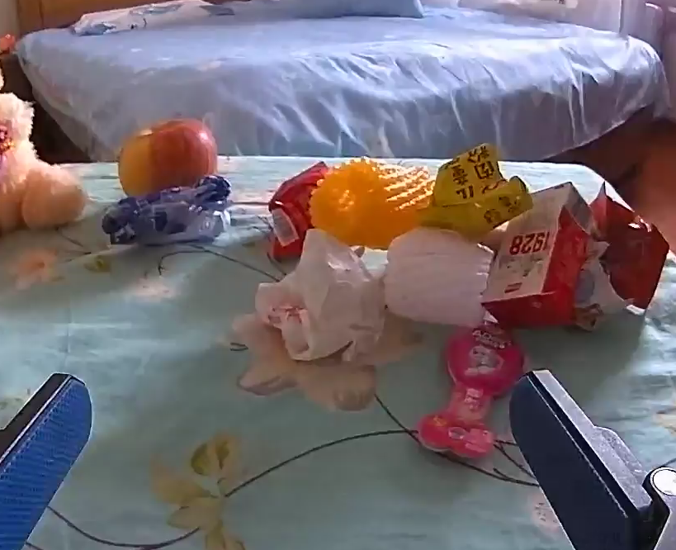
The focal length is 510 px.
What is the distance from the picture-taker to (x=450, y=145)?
2.536ft

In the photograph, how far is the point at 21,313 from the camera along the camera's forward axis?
311 mm

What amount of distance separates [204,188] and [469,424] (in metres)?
0.257

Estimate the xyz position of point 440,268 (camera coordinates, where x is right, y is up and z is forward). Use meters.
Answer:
(0.055, 0.003, 0.270)

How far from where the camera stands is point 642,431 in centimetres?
22.7

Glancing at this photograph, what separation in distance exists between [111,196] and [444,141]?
507 millimetres

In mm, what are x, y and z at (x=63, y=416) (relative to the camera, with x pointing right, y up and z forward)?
(-56, -31, 92)

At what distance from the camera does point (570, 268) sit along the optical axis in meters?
0.275

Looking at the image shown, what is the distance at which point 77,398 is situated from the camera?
0.099m

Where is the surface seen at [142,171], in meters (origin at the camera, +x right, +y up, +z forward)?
(-0.163, 0.085, 0.397)

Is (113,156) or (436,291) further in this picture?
(113,156)

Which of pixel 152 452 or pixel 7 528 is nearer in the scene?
pixel 7 528

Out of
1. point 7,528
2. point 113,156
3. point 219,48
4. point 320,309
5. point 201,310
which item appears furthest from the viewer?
point 219,48

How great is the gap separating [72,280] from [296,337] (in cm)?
18.9

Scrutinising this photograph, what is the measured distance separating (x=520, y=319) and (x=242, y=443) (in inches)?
6.62

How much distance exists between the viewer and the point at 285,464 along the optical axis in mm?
227

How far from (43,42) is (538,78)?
5.419 ft

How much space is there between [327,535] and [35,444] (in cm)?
14.8

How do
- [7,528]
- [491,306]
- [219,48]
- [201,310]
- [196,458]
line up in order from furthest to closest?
[219,48]
[201,310]
[491,306]
[196,458]
[7,528]

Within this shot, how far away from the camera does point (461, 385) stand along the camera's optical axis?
25.5 centimetres

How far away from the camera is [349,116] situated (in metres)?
0.649

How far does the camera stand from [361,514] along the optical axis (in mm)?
203
